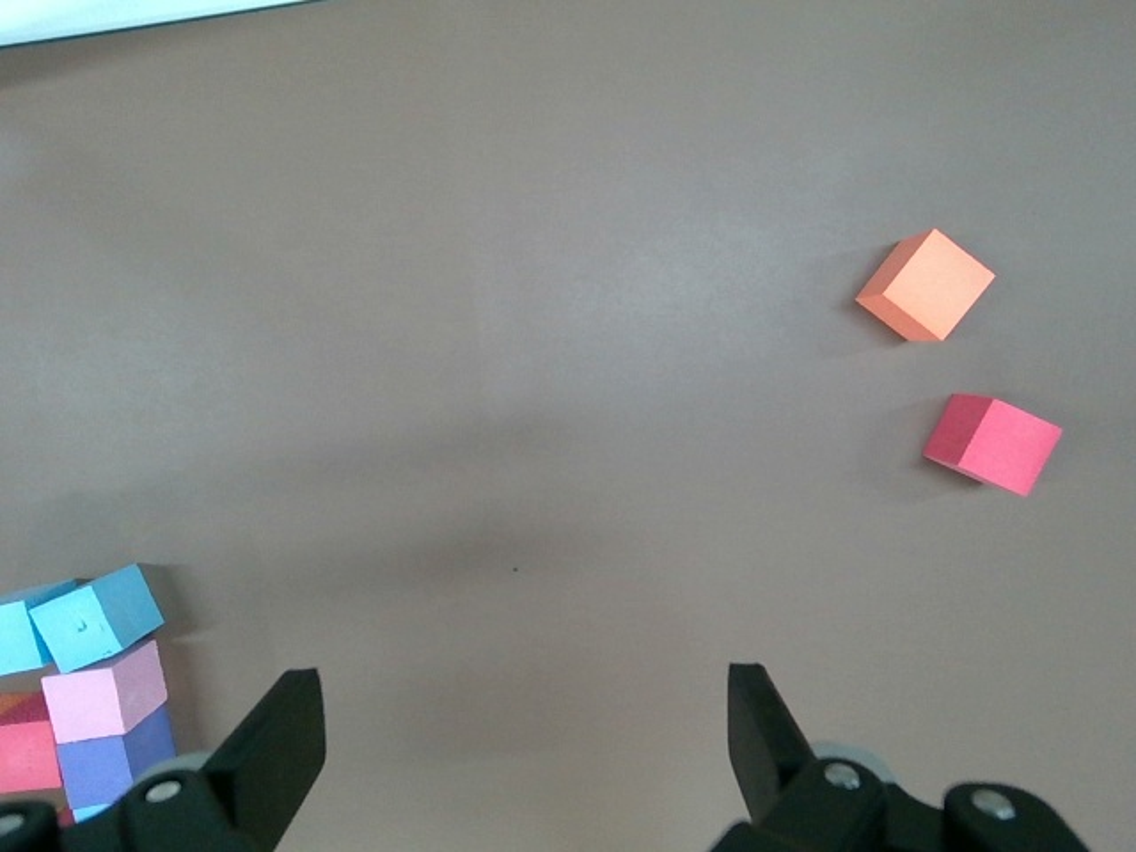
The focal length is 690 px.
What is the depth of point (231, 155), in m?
0.583
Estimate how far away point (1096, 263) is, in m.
0.572
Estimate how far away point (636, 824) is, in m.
0.644
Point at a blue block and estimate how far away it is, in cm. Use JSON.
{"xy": [89, 625], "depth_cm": 56.4}
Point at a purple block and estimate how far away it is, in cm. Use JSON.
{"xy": [100, 767], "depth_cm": 58.3}
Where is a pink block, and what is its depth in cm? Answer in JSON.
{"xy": [984, 439], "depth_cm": 53.7}
